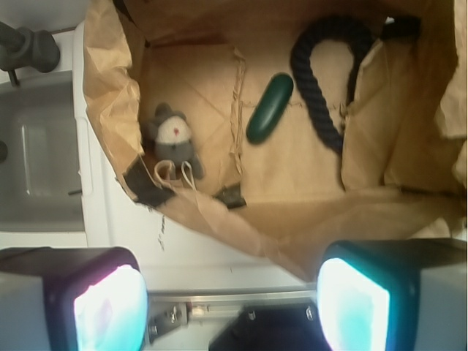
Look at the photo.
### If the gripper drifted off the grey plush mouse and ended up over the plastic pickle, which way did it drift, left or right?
right

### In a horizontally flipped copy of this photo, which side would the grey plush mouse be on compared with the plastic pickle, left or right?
right

